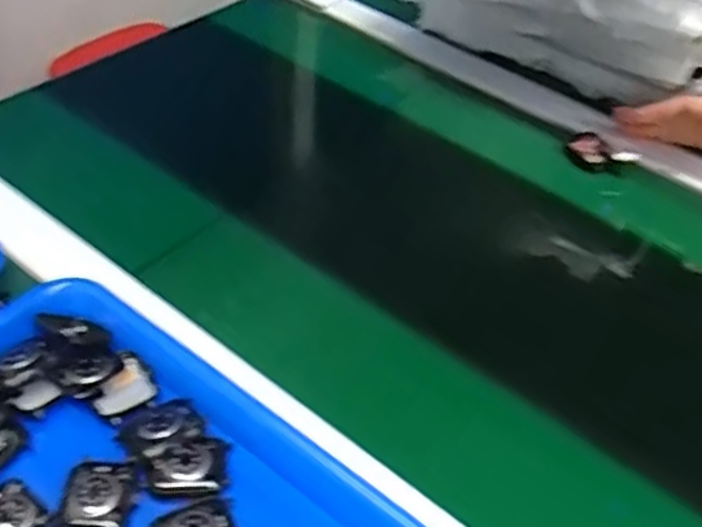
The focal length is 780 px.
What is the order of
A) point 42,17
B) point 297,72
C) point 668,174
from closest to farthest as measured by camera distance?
point 668,174 → point 297,72 → point 42,17

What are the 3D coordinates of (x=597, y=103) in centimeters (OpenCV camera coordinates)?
(23.6, -15.4, 73.8)

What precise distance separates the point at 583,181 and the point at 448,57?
189mm

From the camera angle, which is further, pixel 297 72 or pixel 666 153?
pixel 297 72

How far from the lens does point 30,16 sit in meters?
1.323

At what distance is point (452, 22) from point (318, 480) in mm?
505

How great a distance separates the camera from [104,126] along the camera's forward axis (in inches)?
30.78

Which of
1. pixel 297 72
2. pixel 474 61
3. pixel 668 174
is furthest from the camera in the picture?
pixel 297 72

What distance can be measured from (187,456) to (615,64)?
0.485 meters

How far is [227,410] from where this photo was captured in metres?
0.469

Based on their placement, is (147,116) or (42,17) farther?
(42,17)

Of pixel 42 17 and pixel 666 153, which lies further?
pixel 42 17

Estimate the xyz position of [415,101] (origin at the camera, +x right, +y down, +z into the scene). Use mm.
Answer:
(71, -177, 850)

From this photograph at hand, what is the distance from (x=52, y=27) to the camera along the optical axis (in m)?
1.375

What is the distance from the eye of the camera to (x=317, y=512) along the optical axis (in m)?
0.424

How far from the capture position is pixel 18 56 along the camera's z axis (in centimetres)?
138.4

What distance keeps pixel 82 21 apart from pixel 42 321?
1.073 meters

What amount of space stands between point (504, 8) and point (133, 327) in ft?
1.487

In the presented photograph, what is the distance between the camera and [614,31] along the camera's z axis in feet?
2.119

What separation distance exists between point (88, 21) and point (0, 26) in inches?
6.42

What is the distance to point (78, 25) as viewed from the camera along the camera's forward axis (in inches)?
55.55

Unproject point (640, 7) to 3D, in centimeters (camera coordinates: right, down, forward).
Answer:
(23.5, -20.8, 62.4)

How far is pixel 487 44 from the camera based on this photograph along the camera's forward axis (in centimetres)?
76.9
